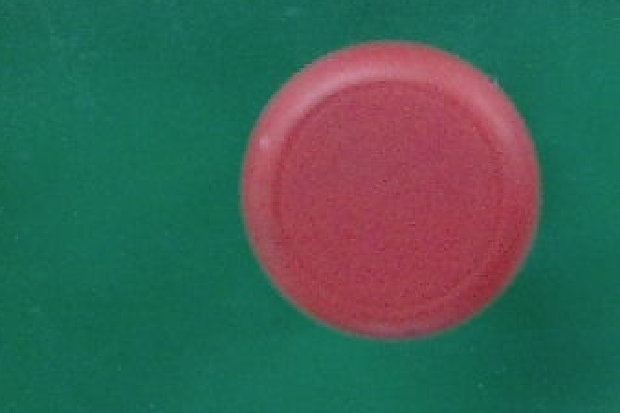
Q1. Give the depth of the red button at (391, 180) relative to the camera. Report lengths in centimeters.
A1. The red button at (391, 180) sits about 15.9 cm away.

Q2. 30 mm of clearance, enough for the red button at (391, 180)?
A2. nope

